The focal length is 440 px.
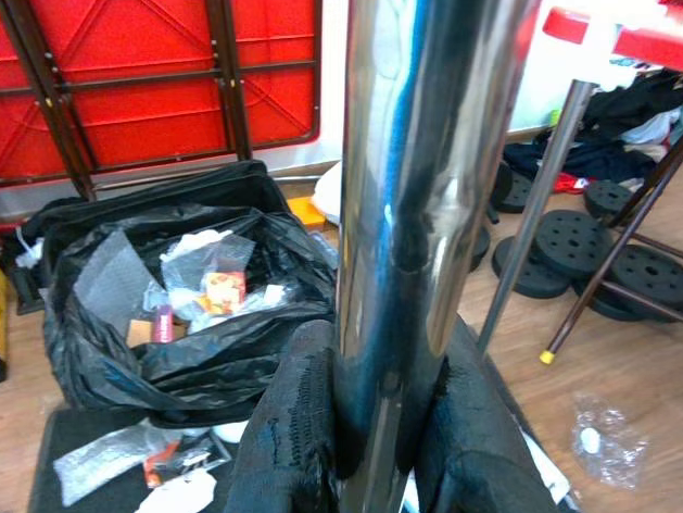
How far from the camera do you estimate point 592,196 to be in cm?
130.3

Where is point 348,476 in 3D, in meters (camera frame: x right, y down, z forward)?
(0.001, 0.038, 0.075)

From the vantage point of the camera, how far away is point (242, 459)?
61 millimetres

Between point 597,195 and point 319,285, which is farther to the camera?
point 597,195

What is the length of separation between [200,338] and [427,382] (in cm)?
70.4

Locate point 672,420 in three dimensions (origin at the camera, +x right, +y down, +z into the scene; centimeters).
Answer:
(67.9, 33.5, 88.6)

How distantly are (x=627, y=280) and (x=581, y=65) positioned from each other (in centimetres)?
82.0

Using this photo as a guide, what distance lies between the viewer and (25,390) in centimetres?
87.0

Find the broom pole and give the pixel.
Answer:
(427, 194)

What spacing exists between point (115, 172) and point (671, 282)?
4.400 feet

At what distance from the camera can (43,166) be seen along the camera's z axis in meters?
0.991

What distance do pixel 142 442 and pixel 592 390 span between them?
0.902m

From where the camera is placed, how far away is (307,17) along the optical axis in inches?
38.65

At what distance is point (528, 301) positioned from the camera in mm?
1081

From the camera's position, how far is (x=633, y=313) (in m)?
1.019

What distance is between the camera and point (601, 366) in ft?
3.152

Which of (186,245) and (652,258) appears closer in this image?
(186,245)

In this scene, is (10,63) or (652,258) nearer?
(10,63)
